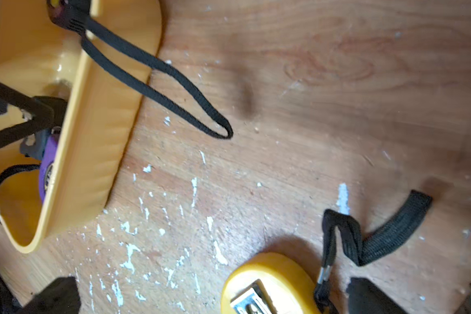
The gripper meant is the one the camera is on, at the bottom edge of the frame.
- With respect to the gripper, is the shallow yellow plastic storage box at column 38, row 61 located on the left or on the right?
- left
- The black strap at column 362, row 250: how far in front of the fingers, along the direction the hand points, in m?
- ~0.04 metres
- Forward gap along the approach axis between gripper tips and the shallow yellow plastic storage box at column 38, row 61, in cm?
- ~23 centimetres
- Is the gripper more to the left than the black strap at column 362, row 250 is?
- yes
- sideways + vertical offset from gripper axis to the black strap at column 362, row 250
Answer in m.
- right: 0.07 metres and down: 0.02 metres
